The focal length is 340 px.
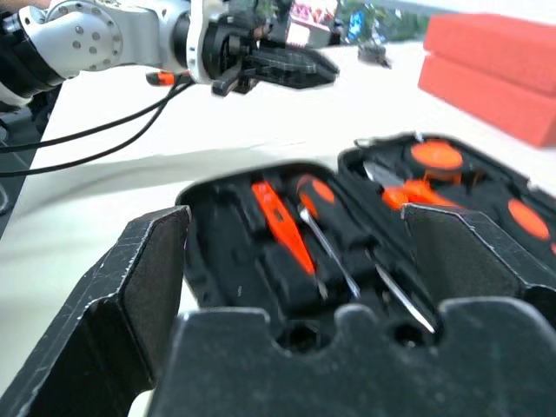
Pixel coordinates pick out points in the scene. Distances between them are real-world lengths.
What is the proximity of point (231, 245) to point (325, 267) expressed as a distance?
0.08 meters

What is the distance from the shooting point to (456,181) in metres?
0.30

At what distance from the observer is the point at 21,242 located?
0.28m

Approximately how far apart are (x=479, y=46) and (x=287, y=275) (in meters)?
0.45

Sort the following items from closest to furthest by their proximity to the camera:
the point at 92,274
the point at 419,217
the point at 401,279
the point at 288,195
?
the point at 92,274, the point at 419,217, the point at 401,279, the point at 288,195

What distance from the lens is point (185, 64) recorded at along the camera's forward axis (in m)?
0.29

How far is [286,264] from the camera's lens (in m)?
0.23

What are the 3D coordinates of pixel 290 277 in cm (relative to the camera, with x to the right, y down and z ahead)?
(0.9, 4.3, 21.7)

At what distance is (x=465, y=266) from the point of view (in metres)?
0.07

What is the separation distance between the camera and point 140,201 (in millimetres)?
324

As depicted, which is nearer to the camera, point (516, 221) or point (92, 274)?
point (92, 274)

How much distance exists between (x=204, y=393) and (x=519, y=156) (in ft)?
1.59

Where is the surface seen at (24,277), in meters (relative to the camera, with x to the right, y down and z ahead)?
(-0.189, 0.050, 0.252)

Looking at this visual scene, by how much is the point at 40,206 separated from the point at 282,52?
10.22 inches

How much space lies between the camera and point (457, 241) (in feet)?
0.24

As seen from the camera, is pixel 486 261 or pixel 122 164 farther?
pixel 122 164

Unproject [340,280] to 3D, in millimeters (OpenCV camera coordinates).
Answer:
(40, 44, 216)

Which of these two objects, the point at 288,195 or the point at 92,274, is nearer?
the point at 92,274

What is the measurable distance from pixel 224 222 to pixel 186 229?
0.18 meters

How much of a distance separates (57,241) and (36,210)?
0.171 feet

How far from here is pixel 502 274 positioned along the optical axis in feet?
0.20

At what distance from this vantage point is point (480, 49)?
45.7 cm

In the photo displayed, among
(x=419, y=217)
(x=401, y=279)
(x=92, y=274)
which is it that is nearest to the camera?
(x=92, y=274)
